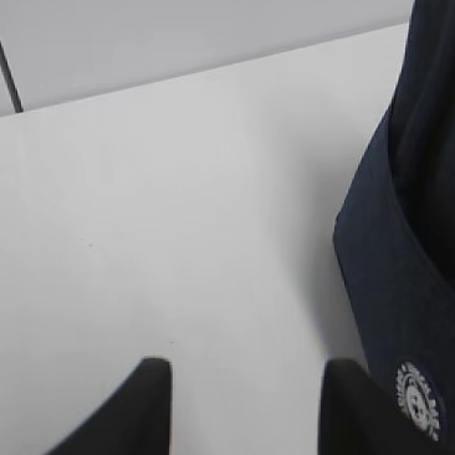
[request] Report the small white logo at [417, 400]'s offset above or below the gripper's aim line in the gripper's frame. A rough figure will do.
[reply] Down by 0.08 m.
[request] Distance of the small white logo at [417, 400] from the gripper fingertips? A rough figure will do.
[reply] 0.16 m.
